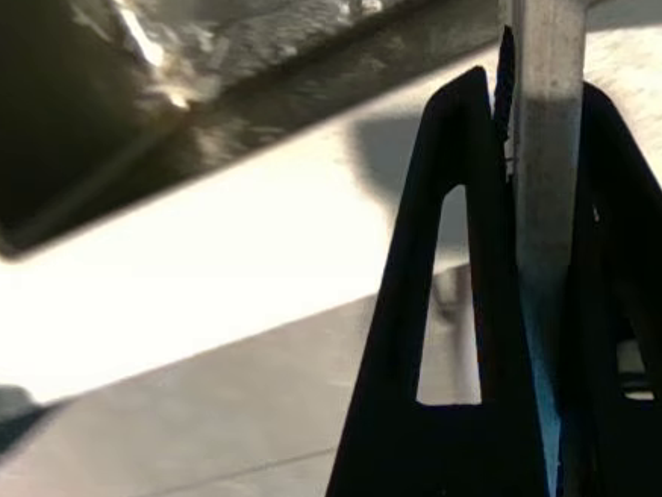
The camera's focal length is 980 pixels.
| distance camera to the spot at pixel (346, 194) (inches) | 21.2 |
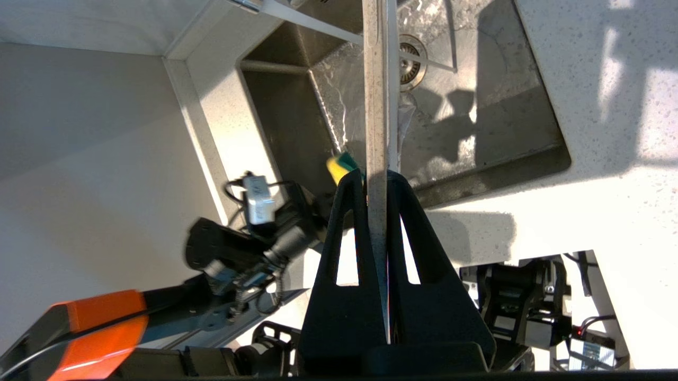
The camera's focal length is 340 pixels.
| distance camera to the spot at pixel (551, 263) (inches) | 43.8 |
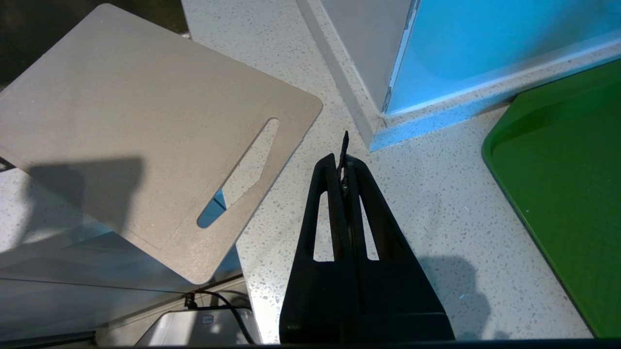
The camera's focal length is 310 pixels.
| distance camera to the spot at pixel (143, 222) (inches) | 13.6 |
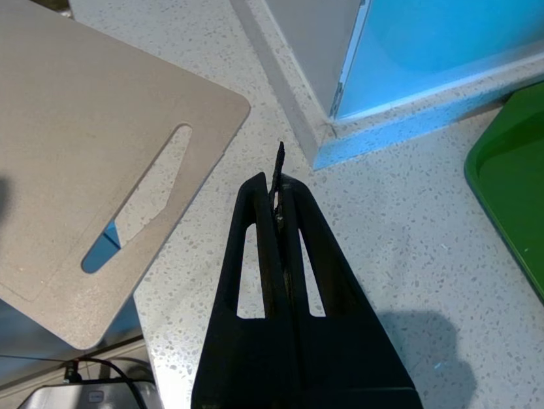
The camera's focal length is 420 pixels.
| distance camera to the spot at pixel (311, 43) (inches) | 11.9 |
